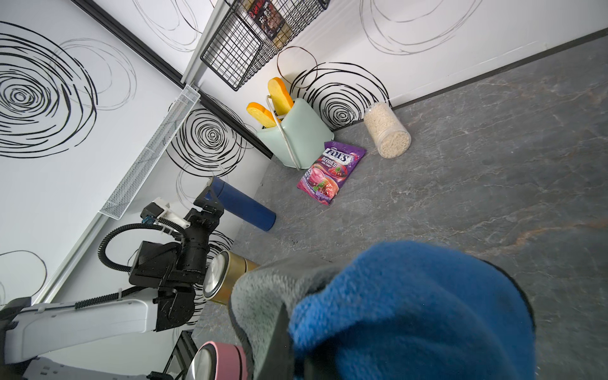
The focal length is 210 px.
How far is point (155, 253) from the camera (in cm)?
39.7
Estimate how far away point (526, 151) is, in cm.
29.8
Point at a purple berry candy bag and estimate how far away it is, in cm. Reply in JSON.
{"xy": [324, 178], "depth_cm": 53.8}
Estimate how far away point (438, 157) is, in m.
0.39
